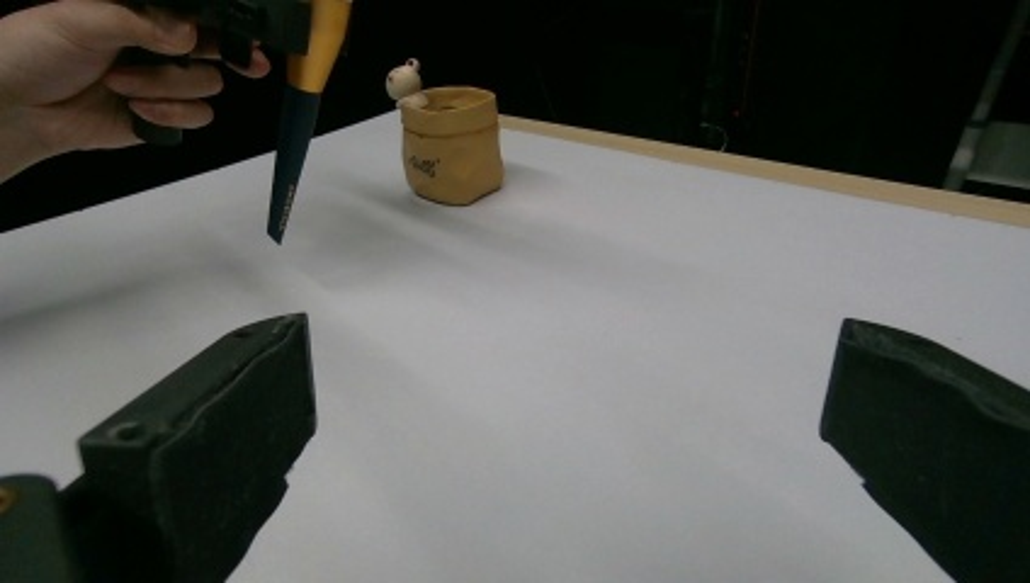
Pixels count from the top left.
[request] Can you estimate how wide the pot actually is?
[reply] Around 76 mm
[request] distance camera the pot
[reply] Around 403 mm
